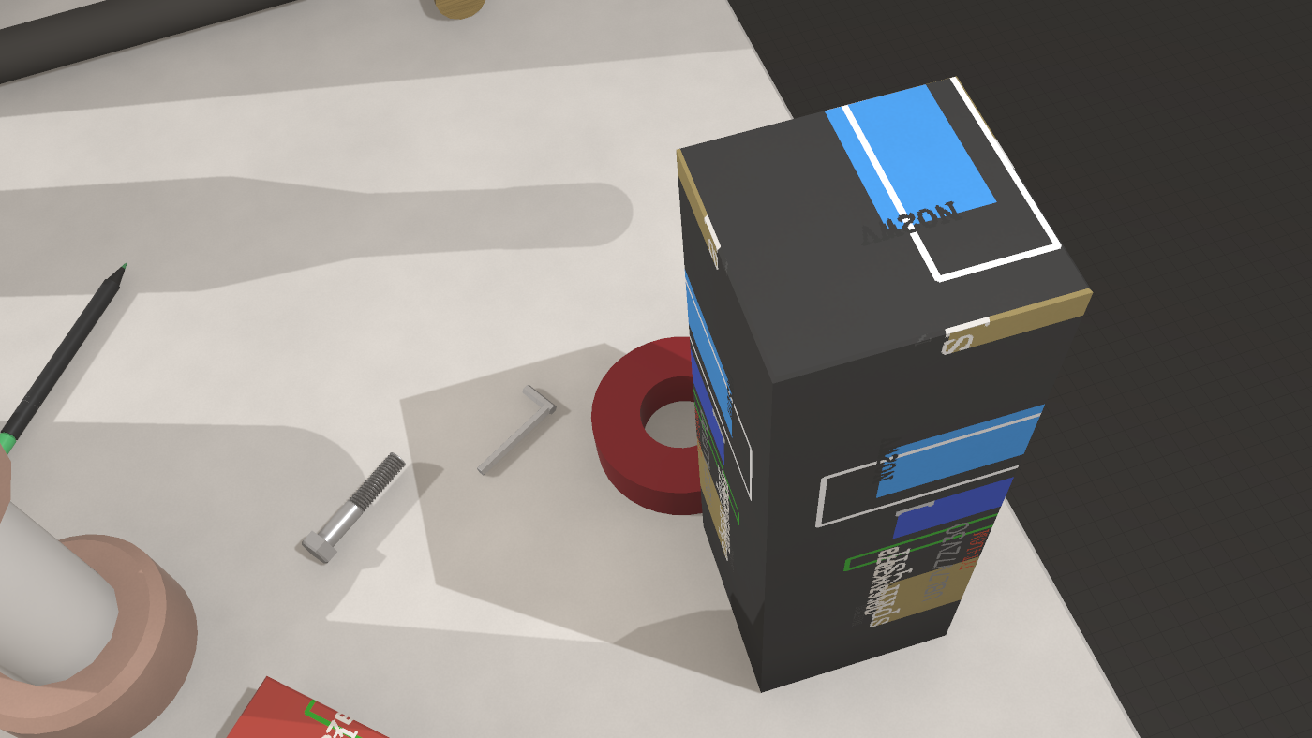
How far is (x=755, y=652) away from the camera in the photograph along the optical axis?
14.97 inches

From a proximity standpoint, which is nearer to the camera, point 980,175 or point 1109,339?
point 980,175

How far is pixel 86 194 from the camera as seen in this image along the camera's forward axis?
1.802 ft

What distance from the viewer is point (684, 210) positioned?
274mm

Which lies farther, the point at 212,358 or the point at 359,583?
the point at 212,358

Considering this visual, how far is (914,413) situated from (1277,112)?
1.38 metres

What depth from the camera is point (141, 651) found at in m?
0.39

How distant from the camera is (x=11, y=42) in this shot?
0.58 m

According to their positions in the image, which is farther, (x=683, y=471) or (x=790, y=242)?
(x=683, y=471)

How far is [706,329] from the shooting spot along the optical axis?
0.29 m

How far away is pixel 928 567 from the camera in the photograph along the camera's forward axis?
341 mm

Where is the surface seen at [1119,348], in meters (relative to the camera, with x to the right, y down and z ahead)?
(0.497, -0.022, 1.230)

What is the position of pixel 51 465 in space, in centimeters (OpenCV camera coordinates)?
(-24.7, 4.0, 46.8)

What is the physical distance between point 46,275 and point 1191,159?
126.0cm

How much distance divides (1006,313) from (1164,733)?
931 millimetres

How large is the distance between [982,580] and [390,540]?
0.22 m

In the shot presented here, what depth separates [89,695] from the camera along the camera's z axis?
379mm
